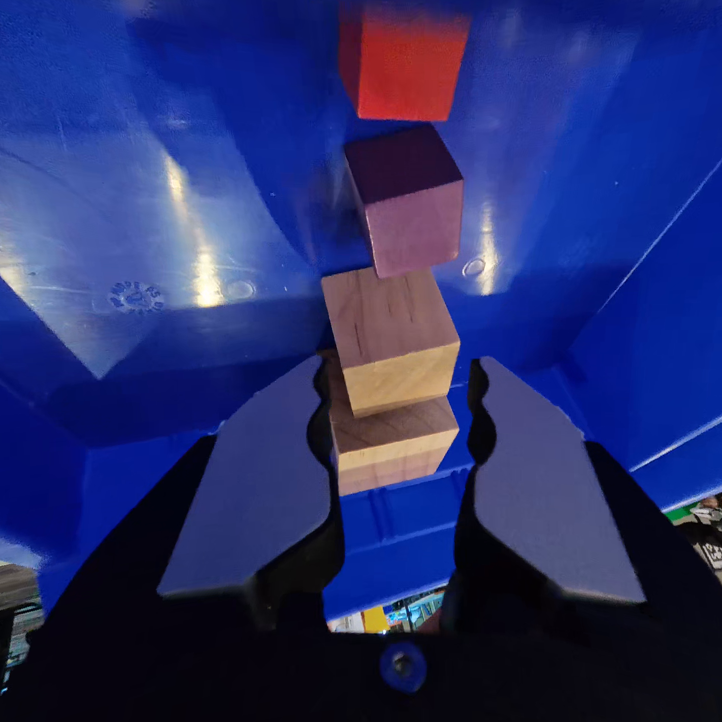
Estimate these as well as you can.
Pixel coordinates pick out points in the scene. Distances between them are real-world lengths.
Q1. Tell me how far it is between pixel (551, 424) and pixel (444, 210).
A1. 59 mm

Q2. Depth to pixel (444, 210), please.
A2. 101 mm

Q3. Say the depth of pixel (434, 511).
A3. 196 mm

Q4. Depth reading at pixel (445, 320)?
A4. 131 mm

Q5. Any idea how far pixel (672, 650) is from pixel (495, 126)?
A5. 126 mm

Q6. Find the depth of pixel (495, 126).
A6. 115 mm

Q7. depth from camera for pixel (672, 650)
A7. 47 mm

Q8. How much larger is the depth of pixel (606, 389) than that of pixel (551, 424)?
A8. 116 mm

